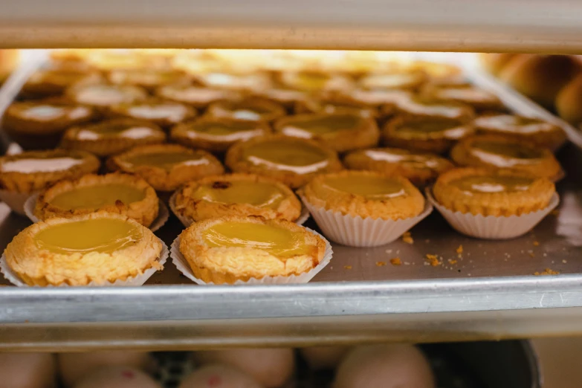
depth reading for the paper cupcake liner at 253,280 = 0.432 m
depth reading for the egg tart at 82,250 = 0.431 m
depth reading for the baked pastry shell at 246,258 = 0.434 m
